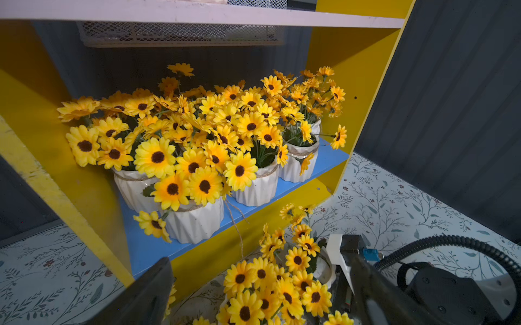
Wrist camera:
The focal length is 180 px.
From the camera's view, to sweep the sunflower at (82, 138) away from the gripper, do you sweep to the left?
Yes.
After a top-bottom mirror of this image, would the sunflower sit in the right or left half?
Left.
